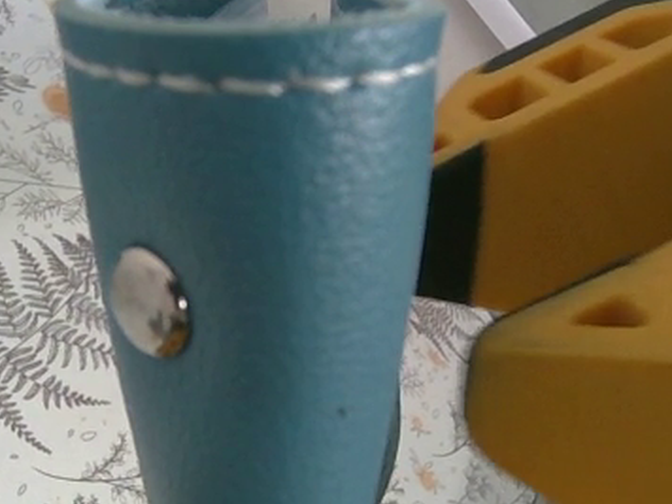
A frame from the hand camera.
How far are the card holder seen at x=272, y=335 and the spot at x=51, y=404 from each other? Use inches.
12.6 inches.
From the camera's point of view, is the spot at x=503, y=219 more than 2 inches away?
Yes.
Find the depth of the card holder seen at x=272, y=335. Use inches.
1.7 inches.
